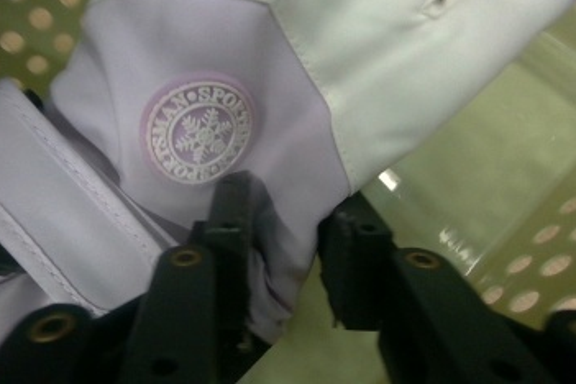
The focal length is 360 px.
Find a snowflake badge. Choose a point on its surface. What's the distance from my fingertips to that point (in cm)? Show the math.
Where the fingertips would meet: pixel (275, 207), depth: about 11.2 cm
Snowflake badge: pixel (197, 125), depth: about 8.3 cm
Forward = object depth - fingertip depth = 8.3 - 11.2 = -2.9 cm
Right of the fingertips: about -2.0 cm
Down from the fingertips: about -2.1 cm
Total distance = sqrt(forward^2 + right^2 + down^2) = sqrt((-2.9)^2 + (-2.0)^2 + (-2.1)^2) = 4.1 cm
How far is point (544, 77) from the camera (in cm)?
15.8
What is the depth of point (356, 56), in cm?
8.0
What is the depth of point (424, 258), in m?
0.070
